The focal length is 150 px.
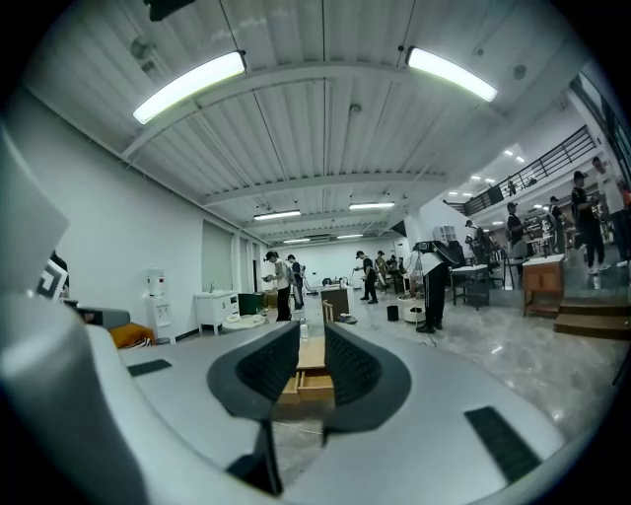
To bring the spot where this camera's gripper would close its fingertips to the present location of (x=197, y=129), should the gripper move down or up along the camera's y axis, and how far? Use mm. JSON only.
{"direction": "up", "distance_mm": 1546}

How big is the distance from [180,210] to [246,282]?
130.38 inches

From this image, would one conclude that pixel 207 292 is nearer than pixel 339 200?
Yes

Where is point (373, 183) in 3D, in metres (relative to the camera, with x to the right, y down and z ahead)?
(1.317, -1.451, 3.052)

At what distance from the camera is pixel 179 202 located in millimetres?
2302

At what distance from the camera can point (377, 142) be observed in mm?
1887

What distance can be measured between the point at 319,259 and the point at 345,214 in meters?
1.865

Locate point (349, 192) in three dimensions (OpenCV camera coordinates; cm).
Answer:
(85.1, -135.2, 341.9)

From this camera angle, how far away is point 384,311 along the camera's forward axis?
3220 mm

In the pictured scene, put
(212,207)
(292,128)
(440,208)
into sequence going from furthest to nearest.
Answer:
(440,208)
(212,207)
(292,128)

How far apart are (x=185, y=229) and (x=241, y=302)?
2.257m

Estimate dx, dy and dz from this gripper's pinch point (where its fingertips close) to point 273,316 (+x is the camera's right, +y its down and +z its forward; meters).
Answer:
(-1.096, 1.777, 3.674)

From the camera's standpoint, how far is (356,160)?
230.2 cm

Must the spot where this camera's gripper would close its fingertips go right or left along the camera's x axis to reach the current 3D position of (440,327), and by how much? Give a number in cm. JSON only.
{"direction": "right", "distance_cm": 192.2}

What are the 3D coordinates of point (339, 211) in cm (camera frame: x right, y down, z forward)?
(78.3, -114.8, 447.2)

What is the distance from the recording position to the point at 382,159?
2263mm

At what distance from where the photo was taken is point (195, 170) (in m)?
1.944

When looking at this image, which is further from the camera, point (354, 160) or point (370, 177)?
point (370, 177)

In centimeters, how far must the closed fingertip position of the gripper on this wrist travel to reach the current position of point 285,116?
211.6

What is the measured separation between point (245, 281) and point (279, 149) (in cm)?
441.6

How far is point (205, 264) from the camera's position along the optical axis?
3.197 meters

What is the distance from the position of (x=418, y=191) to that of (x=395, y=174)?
1347 mm

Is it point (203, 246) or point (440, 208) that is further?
point (440, 208)

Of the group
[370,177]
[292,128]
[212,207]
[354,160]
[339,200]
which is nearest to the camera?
[292,128]

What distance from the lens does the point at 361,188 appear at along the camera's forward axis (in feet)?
10.620

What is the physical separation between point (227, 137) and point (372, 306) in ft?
15.507

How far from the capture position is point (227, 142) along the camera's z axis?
161.5cm
